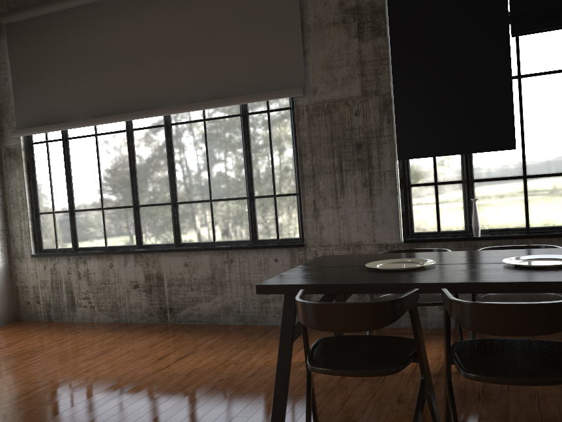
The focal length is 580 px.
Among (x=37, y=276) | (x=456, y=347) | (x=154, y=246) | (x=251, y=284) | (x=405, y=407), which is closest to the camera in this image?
(x=456, y=347)

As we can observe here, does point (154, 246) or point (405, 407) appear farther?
point (154, 246)

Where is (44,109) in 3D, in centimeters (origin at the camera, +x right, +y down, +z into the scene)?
(-336, -145, 817)

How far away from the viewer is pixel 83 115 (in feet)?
25.9

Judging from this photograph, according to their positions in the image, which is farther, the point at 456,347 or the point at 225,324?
the point at 225,324

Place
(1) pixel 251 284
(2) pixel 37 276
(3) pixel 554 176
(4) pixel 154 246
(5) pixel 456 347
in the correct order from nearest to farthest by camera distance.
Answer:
(5) pixel 456 347
(3) pixel 554 176
(1) pixel 251 284
(4) pixel 154 246
(2) pixel 37 276

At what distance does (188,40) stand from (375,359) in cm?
515

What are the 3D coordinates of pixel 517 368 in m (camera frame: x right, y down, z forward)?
(1.29, 0.86, 3.18)

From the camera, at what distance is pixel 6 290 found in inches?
334

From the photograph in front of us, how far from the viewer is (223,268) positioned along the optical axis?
24.0ft

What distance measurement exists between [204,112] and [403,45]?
2586 millimetres

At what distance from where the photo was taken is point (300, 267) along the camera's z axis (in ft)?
15.8

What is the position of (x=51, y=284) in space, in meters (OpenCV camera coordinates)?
(-3.37, 1.07, 8.36)

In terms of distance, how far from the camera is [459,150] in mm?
6241

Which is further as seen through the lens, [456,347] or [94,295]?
[94,295]

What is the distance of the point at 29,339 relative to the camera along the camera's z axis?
7322 mm

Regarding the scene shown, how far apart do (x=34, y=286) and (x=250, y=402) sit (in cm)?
524

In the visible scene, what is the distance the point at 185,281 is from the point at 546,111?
4679mm

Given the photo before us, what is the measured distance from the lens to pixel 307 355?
150 inches

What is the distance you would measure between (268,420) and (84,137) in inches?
214

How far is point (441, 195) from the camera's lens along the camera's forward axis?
253 inches

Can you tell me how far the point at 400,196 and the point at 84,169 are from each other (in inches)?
175

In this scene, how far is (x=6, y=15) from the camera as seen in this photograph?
8155 millimetres
